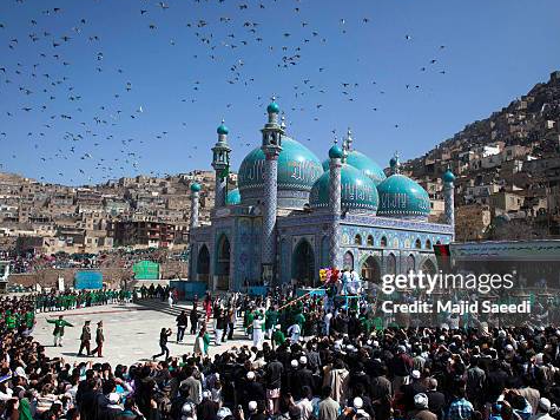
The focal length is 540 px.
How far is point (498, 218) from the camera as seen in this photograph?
50.4 m

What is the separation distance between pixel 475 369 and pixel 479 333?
470cm

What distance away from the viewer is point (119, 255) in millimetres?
72576

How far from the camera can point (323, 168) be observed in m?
39.5

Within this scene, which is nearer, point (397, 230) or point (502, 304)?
point (502, 304)

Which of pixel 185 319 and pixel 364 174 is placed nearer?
pixel 185 319

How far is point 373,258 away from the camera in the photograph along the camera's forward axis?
102ft

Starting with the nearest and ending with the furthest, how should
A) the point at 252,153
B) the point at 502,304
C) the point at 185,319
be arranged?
the point at 502,304 → the point at 185,319 → the point at 252,153

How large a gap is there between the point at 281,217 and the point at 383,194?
8.01m

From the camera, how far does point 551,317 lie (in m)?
14.7

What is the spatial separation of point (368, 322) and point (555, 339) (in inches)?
246

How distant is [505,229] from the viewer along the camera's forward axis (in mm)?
47407

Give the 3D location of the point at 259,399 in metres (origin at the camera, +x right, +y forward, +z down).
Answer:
(-0.29, 7.85, 2.73)

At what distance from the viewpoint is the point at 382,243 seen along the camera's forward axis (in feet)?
102

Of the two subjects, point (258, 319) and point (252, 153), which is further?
point (252, 153)

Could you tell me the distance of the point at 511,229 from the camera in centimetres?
4671

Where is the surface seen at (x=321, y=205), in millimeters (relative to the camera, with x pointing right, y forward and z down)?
(2403, 31458, -237)

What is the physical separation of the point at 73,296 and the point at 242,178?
1254 cm

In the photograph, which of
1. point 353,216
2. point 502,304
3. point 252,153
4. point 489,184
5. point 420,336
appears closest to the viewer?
point 420,336

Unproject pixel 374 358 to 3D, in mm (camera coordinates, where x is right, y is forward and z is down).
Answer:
(1558, 8905, 2443)

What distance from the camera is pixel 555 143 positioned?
7206cm

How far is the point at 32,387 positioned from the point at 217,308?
1074cm

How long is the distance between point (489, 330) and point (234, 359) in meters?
7.14
